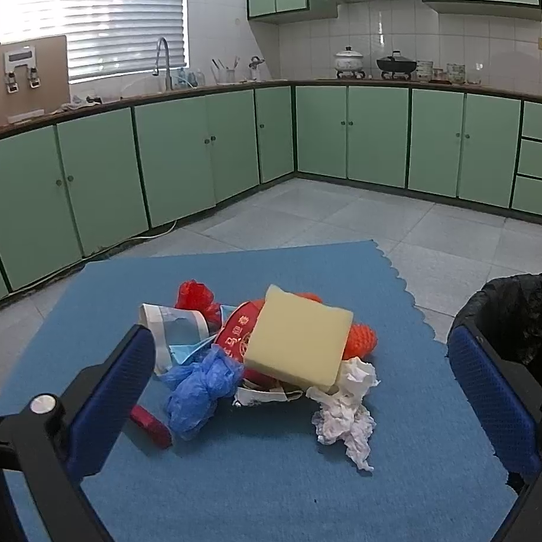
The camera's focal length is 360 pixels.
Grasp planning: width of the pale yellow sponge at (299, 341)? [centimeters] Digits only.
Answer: 8.7
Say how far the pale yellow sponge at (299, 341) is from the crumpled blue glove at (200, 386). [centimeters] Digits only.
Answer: 10.1
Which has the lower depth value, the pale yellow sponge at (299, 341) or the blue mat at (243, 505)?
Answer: blue mat
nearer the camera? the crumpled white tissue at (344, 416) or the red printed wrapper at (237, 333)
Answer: crumpled white tissue
